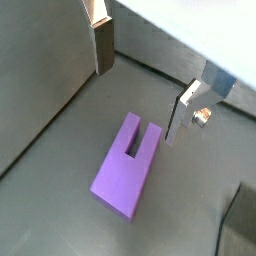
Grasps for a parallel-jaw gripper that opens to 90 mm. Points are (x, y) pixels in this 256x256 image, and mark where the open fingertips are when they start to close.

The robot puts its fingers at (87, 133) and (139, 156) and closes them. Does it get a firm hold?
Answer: No

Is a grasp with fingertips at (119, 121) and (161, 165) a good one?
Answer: Yes

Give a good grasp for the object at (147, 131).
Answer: [[105, 149], [155, 179]]

